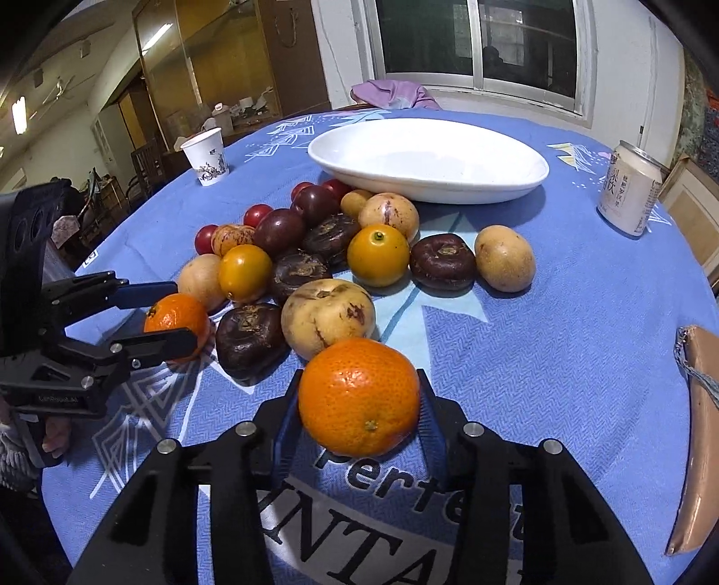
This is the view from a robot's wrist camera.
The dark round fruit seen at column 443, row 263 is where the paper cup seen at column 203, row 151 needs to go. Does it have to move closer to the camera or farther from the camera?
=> closer
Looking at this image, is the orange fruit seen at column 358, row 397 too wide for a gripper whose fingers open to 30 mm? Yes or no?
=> yes
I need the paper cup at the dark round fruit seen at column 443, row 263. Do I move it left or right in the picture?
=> right
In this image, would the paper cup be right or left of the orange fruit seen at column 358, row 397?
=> left
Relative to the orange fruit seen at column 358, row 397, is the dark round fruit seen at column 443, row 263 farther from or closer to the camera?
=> farther
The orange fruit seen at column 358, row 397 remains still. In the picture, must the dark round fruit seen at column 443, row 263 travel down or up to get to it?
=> down
